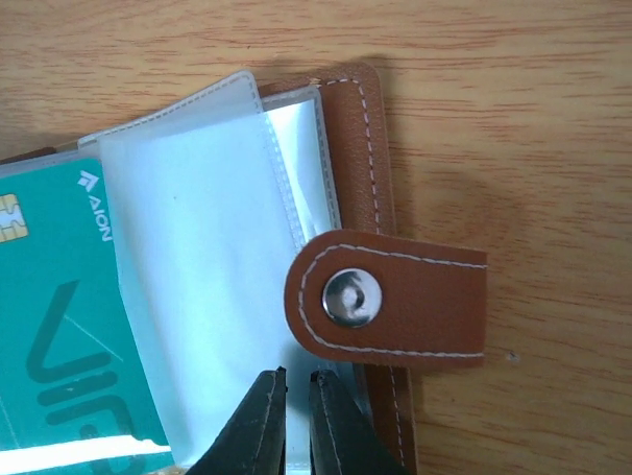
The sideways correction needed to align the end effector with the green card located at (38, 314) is 66 millimeters to the left.
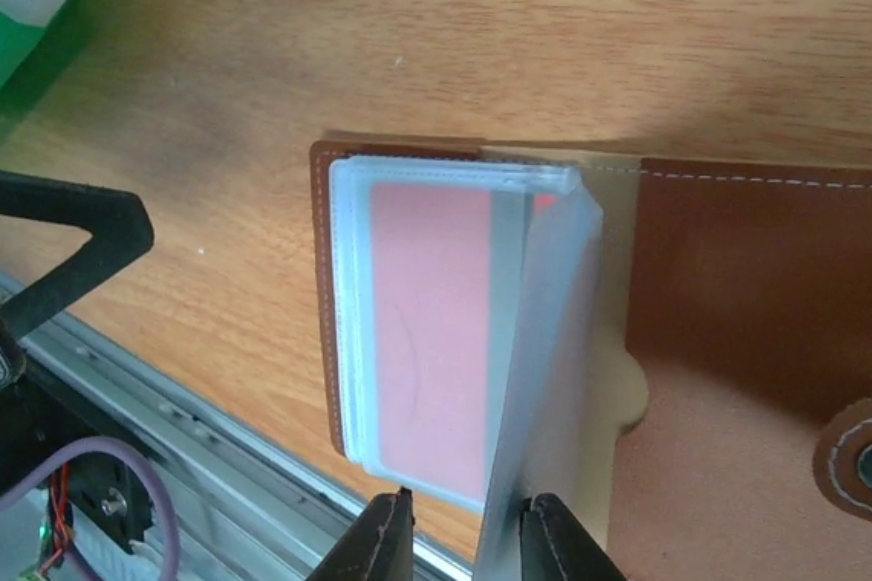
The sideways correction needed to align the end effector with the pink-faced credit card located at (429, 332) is 10 millimeters to the left.
